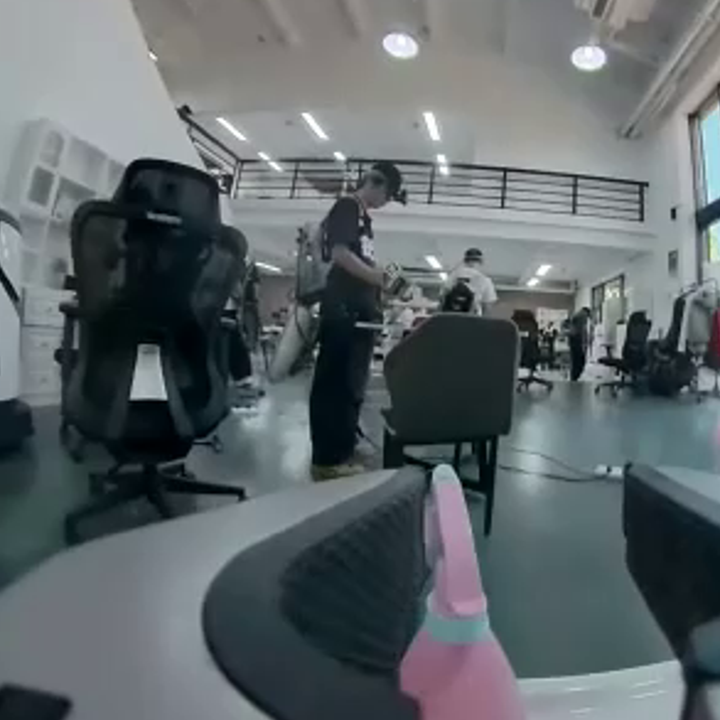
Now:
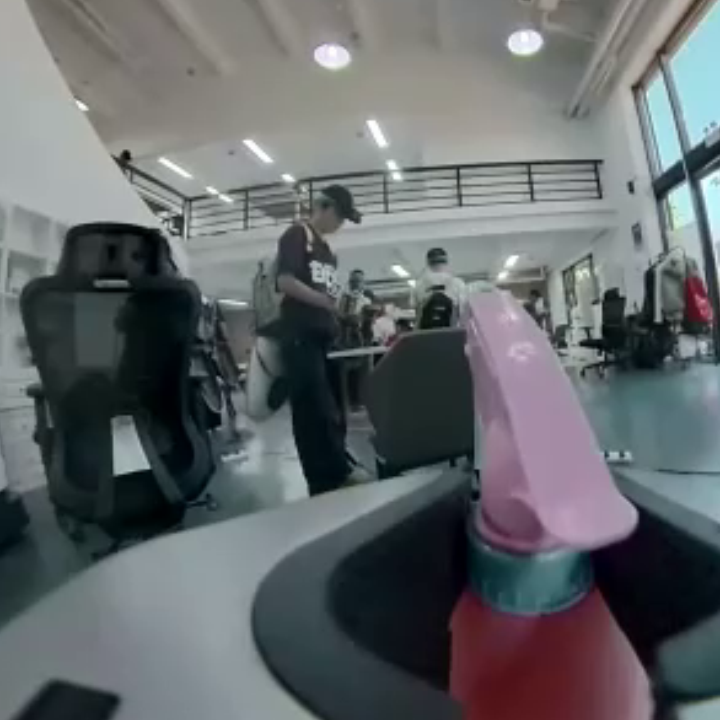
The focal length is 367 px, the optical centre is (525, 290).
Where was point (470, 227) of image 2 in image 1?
[509, 229]
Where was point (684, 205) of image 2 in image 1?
out of view
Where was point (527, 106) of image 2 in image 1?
[581, 121]
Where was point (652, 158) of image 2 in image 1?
[699, 188]
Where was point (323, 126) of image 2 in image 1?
[381, 111]
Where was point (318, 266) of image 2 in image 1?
[366, 241]
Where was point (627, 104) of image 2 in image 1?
[681, 132]
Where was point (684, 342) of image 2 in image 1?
[703, 375]
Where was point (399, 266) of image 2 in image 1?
[433, 257]
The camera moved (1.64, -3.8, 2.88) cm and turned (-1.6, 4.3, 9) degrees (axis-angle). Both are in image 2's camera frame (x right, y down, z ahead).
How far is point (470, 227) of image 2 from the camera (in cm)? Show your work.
Same point in image 1: (509, 229)
Lens distortion: small
Without the rotation = (509, 229) rotated by (1.6, -4.3, -9) degrees = (471, 223)
Parallax in y = 223 - 227 = -4 px, too small to triangulate
Estimated depth: about 576.9 cm
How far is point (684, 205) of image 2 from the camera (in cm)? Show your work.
Same point in image 1: out of view, so can't triangulate
Estimated depth: about 460.8 cm
